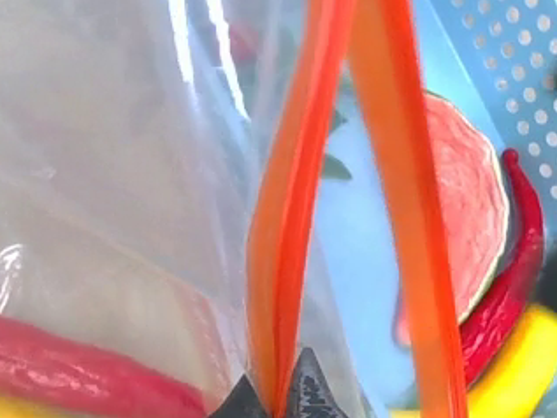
- point x=513, y=259 behind point x=58, y=281 (depth): 59 mm.
- distance from camera to point x=213, y=257: 344 mm.
- point x=556, y=137 depth value: 395 mm.
- point x=174, y=348 distance from point x=513, y=259: 195 mm.
